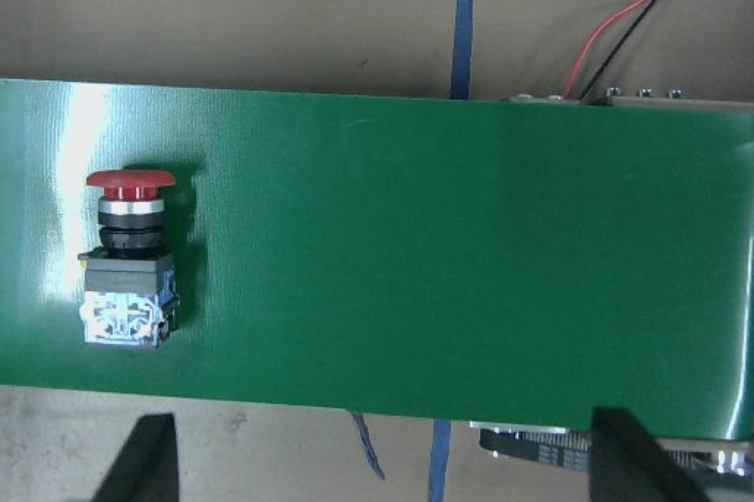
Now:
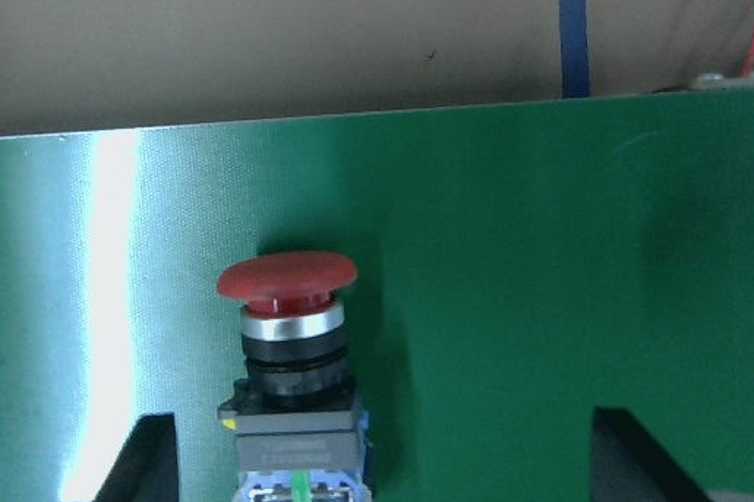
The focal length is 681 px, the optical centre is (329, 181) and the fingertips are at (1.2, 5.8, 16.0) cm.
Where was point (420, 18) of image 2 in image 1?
[359, 35]
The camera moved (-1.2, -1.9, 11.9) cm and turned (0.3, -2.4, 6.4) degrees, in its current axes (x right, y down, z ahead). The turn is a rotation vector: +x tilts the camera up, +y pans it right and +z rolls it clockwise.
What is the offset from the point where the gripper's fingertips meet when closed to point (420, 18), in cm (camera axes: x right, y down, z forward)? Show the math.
In image 1: (359, 35)
Lens distortion: small
Without the rotation = (359, 35) rotated by (-0.3, 2.4, -6.4) degrees = (371, 34)
Shift in x = 371 - 420 = -49 px
Pixels from centre = 371 - 329 = 42 px
Depth = (focal length · move right - pixels from centre · move ahead) / shift = (681 · (-1.2) - 42 · 11.9) / (-49) = (-817.2 - 499.8) / (-49) = -1317 / (-49) = 26.9 cm
Right of the camera = (x - centre x) · depth / focal length = (420 - 329) · 26.9 / 681 = 3.6 cm
Down from the camera = (y - centre y) · depth / focal length = (18 - 181) · 26.9 / 681 = -6.4 cm
Offset = (right, down, depth) - fingertips = (3.6, -6.4, 26.9) - (1.2, 5.8, 16.0) = (2.4, -12.2, 10.9) cm
Would closing now pinch that exact spot? no
